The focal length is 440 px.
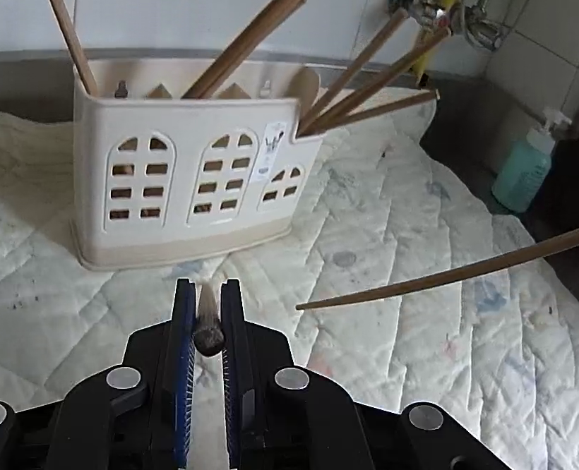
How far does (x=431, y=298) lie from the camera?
39.1cm

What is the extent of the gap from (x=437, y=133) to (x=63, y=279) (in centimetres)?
59.3

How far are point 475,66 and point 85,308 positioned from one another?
2.230 feet

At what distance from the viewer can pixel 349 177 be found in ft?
1.683

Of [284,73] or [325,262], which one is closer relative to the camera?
[284,73]

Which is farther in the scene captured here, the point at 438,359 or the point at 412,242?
the point at 412,242

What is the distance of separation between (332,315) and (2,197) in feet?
0.979

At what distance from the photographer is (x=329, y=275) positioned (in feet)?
1.239

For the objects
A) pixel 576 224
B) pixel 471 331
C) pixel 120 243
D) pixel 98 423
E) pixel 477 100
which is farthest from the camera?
pixel 477 100

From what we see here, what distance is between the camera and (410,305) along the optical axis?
0.377m

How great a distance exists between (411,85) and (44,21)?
0.464 m

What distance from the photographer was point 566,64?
0.551 m

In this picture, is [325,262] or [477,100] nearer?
[325,262]

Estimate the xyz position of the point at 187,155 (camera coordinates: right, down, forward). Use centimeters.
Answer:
(-6.6, -5.1, 27.3)

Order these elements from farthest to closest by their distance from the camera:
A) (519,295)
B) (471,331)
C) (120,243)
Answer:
(519,295), (471,331), (120,243)

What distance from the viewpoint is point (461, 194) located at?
563 millimetres

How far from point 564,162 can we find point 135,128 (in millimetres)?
667

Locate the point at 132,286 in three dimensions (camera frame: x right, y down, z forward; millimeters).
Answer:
(-114, 39, 305)

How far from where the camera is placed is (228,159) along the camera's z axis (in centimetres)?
29.4

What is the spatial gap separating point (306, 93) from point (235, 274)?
161mm

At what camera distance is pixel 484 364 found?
344 millimetres

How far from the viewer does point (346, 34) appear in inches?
19.09

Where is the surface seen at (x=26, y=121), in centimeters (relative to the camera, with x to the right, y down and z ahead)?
(-21.8, -9.2, 30.7)
